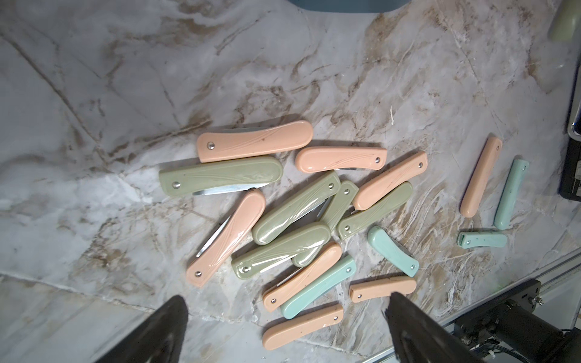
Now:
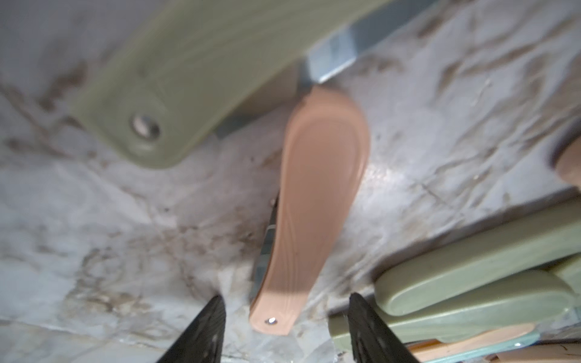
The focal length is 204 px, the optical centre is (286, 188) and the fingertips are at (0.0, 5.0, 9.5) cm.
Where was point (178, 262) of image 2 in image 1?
[150, 224]
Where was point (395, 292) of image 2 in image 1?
[257, 228]
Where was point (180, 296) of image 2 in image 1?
[148, 249]
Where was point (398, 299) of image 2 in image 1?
[259, 232]
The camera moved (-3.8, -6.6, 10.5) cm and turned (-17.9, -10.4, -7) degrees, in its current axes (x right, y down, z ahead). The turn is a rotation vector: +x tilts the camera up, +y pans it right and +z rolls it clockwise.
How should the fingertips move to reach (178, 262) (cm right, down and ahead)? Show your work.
Same point in image 1: (150, 224)
Lens distortion: small
With the camera's turn undone = (150, 224) rotated by (17.9, 10.4, 7) degrees = (198, 146)
Disparity in y = 146 − 262 = -116 px
Pixels from centre = 146 − 188 = -42 px
Depth = (focal length × move down − pixels from centre × move ahead) ÷ disparity = (204 × (-6.6) − (-42) × 10.5) ÷ (-116) = (-1346.4 − (-441)) ÷ (-116) = -905.4 ÷ (-116) = 7.8 cm
Right of the camera ≈ -4.2 cm
Down from the camera ≈ 2.7 cm
Offset = (right, down, depth) − fingertips = (-4.2, 2.7, 7.8) − (0.0, 5.0, 9.5) = (-4.2, -2.3, -1.7) cm
Between the fingers? no
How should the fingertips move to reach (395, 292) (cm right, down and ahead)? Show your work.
Same point in image 1: (257, 228)
Lens distortion: small
With the camera's turn undone = (257, 228) rotated by (17.9, 10.4, 7) degrees = (294, 162)
Disparity in y = 162 − 292 = -130 px
Pixels from centre = 162 − 188 = -26 px
Depth = (focal length × move down − pixels from centre × move ahead) ÷ disparity = (204 × (-6.6) − (-26) × 10.5) ÷ (-130) = (-1346.4 − (-273)) ÷ (-130) = -1073.4 ÷ (-130) = 8.3 cm
Right of the camera ≈ 4.5 cm
Down from the camera ≈ 4.0 cm
Offset = (right, down, depth) − fingertips = (4.5, 4.0, 8.3) − (0.0, 5.0, 9.5) = (4.5, -1.0, -1.2) cm
Between the fingers? maybe
